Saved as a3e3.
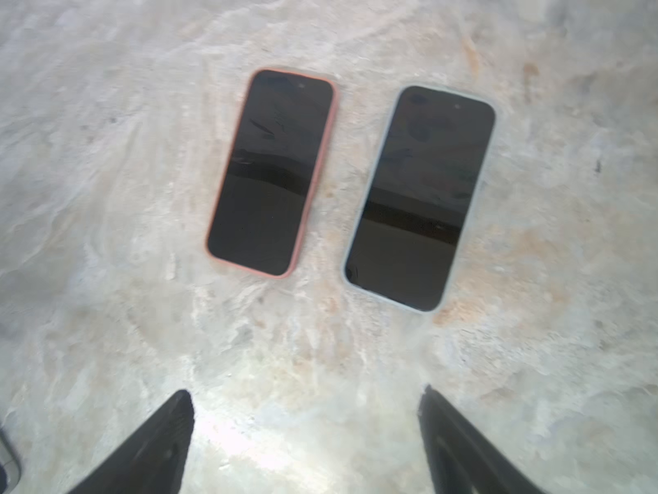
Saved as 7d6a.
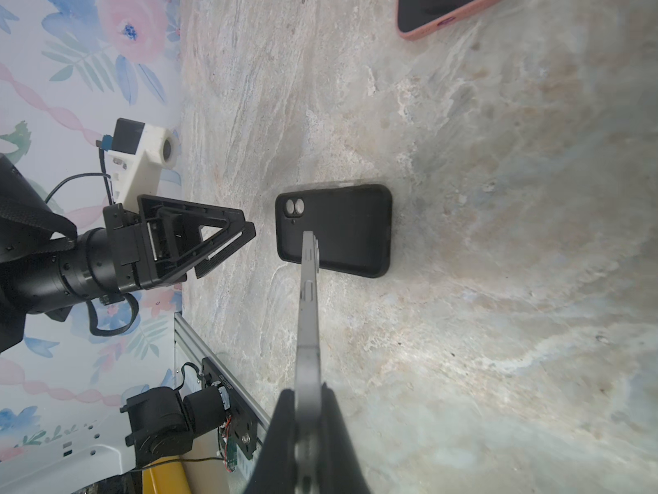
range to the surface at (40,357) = 0.504 m
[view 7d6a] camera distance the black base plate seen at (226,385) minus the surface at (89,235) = 0.241 m
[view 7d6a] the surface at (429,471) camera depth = 0.219 m
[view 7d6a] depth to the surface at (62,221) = 0.214 m
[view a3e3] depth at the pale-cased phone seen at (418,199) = 0.204 m
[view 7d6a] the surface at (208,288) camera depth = 0.519 m
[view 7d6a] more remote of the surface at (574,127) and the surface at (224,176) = the surface at (224,176)
